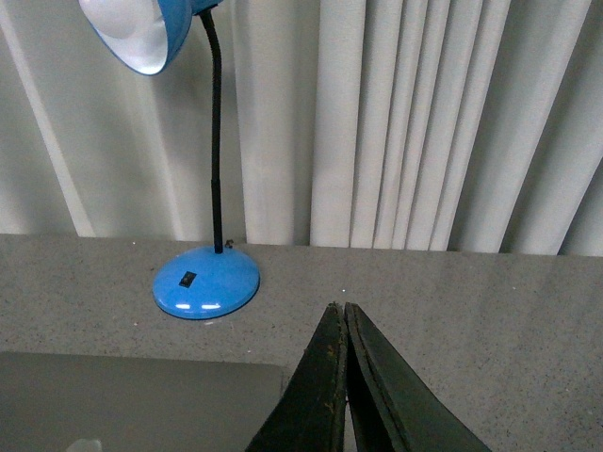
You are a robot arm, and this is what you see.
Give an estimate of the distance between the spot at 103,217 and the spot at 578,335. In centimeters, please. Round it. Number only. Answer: 68
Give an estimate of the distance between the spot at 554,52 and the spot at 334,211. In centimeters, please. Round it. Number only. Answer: 32
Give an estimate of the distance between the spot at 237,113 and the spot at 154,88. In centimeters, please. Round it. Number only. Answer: 11
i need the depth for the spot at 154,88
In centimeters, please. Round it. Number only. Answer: 46
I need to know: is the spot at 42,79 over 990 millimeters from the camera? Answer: nope
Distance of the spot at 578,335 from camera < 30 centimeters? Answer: nope
